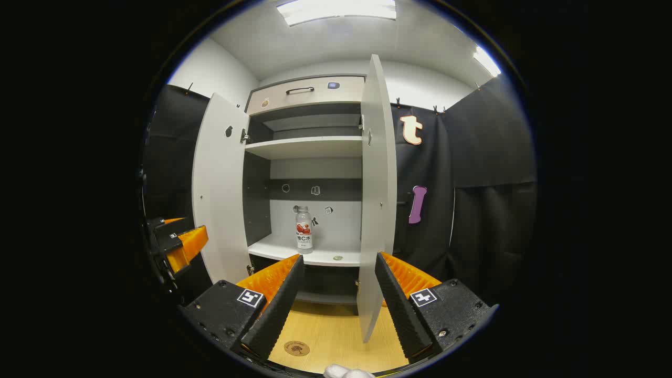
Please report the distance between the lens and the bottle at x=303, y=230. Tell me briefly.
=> Somewhere near 0.59 m.
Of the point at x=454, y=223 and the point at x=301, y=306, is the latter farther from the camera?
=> no
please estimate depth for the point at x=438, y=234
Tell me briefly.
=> It's about 1.03 m away.
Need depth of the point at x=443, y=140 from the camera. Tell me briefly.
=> It's about 1.03 m away.
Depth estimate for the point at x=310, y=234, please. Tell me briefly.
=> Estimated at 0.61 m.
